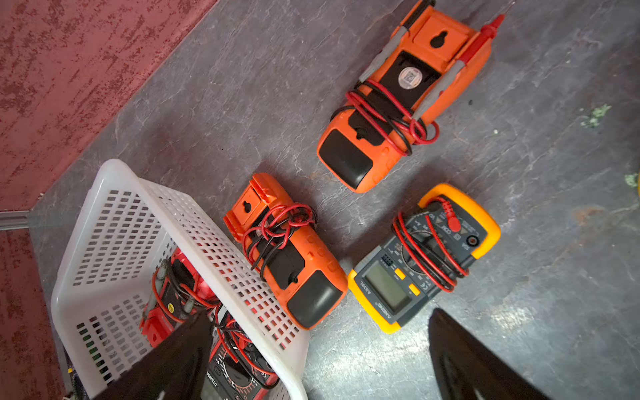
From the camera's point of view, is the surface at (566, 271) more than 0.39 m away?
no
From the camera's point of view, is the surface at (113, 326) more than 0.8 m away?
no
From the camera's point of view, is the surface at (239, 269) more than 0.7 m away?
no
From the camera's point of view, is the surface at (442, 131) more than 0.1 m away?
yes
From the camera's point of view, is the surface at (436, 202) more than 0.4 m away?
no
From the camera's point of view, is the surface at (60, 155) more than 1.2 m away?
no
